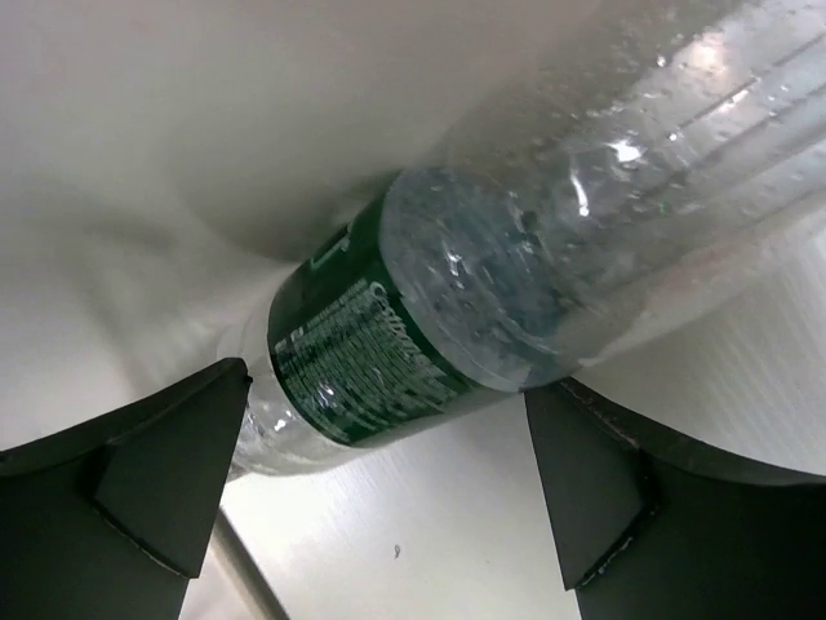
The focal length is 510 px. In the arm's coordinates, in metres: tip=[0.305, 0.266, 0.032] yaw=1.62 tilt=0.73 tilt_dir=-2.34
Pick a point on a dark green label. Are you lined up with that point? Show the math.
Dark green label: pixel (382, 377)
Spot straight below the gripper: (385, 371)
Offset right in the image ≈ 0.015 m
Offset up in the image ≈ 0.012 m
Image right, in the arm's axes = (cos(yaw), sin(yaw)) = (cos(1.62), sin(1.62)) = (-0.049, 0.999)
Image up, in the arm's axes = (-sin(yaw), cos(yaw)) = (-0.999, -0.049)
Move = offset right · image right + offset up · image up = 0.015 · (-0.049, 0.999) + 0.012 · (-0.999, -0.049) = (-0.013, 0.014) m
New position = tip + move = (0.305, 0.266) + (-0.013, 0.014) = (0.292, 0.280) m
Distance to move = √((-0.013)² + 0.014²) = 0.019 m
Lined up (within 0.02 m)? 0.019 < 0.02, so yes
